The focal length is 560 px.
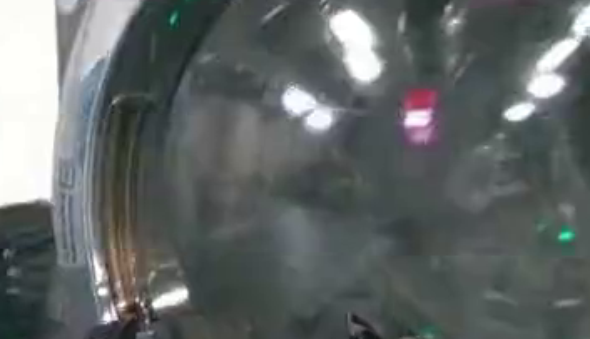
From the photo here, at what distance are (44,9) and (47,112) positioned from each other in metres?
0.345

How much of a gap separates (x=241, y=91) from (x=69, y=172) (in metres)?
0.155

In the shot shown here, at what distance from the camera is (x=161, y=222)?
0.465m

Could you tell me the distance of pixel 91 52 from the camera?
1.431ft

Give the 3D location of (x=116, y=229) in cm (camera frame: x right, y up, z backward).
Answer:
(-14.7, -4.9, -43.8)

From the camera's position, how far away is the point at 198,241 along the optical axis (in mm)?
475

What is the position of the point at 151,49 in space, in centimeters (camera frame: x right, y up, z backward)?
(-11.5, 9.5, -43.4)

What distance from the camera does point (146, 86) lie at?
1.457ft

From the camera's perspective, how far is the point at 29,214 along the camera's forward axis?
157.9cm

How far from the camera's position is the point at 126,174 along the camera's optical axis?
44.9 cm

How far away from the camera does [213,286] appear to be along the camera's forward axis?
0.474 meters

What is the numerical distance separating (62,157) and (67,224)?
5.5 centimetres

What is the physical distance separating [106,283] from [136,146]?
11.5cm

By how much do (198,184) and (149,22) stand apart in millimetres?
139

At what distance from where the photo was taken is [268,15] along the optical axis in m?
0.426

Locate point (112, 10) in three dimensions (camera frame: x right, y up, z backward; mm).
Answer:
(-145, 126, -431)

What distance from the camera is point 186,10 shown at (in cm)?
42.7
